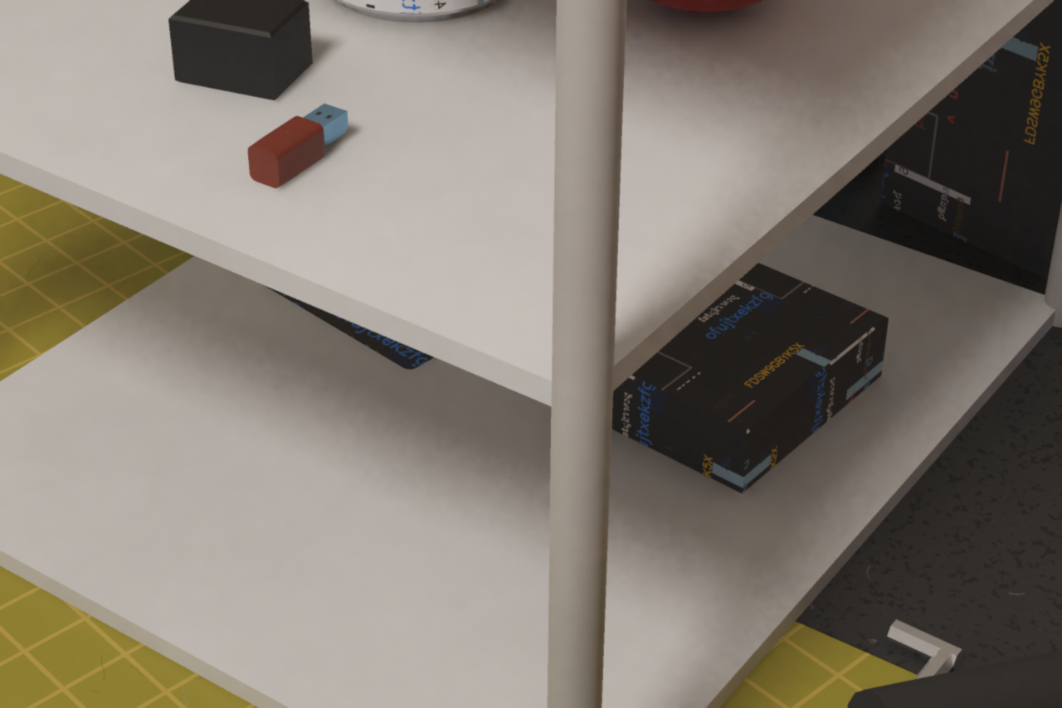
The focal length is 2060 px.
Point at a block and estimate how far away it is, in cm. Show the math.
Position in the image: (241, 45)
Edges: (172, 50), (311, 50)
Size in the image = 311 - 172 = 139 px
Real size ~ 4.0 cm
Depth = focal length * real size / size in the image = 2060 * 4.0 / 139 = 59.3 cm
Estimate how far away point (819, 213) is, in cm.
86.5
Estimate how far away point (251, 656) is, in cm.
63.6
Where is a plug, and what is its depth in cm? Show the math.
Position in the image: (295, 145)
Edges: (284, 122), (312, 164)
Size in the image = sqrt((312 - 284)**2 + (164 - 122)**2) = 50 px
Real size ~ 1.4 cm
Depth = focal length * real size / size in the image = 2060 * 1.4 / 50 = 57.7 cm
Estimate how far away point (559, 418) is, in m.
0.47
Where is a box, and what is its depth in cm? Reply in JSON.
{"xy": [752, 377], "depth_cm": 71.0}
